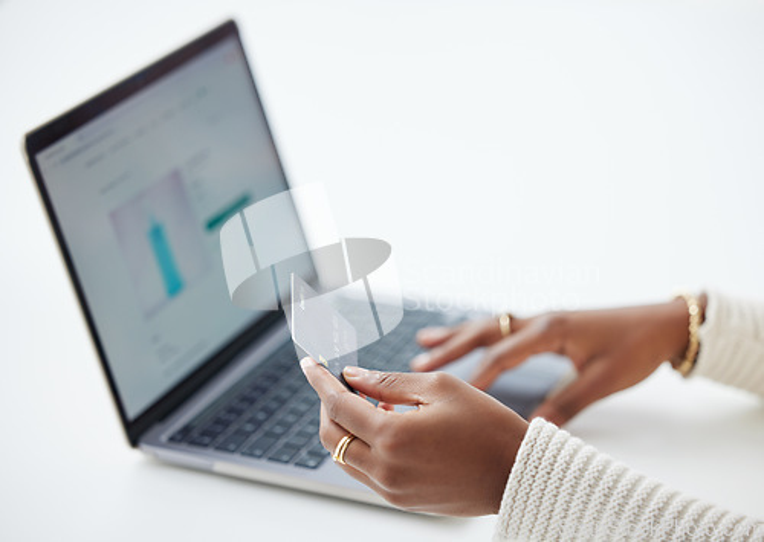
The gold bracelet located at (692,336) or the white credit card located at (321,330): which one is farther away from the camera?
The gold bracelet

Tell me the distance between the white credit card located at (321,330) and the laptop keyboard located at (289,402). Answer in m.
0.21 m

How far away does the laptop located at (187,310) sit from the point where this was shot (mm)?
1136 mm

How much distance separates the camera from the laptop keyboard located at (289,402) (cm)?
113 cm

